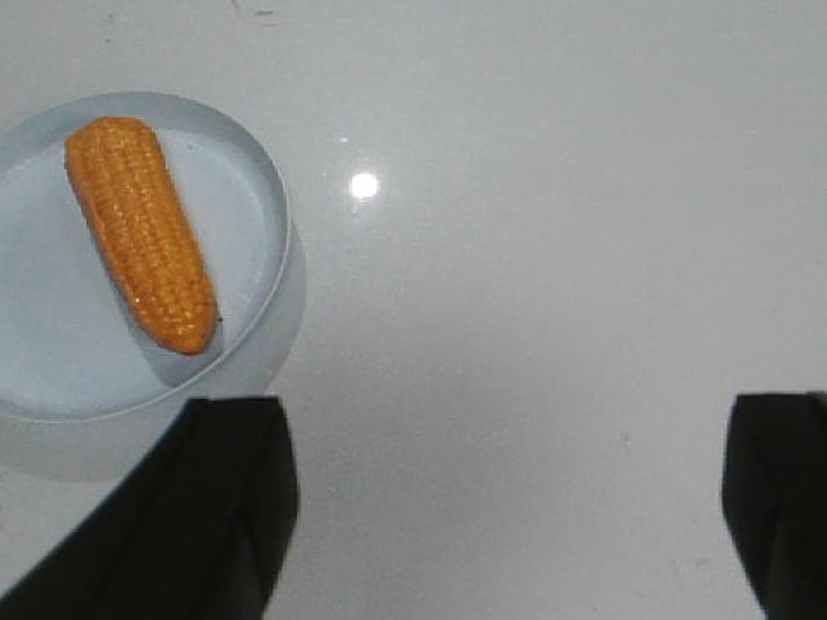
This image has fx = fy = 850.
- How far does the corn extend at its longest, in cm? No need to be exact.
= 13
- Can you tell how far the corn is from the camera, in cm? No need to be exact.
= 42
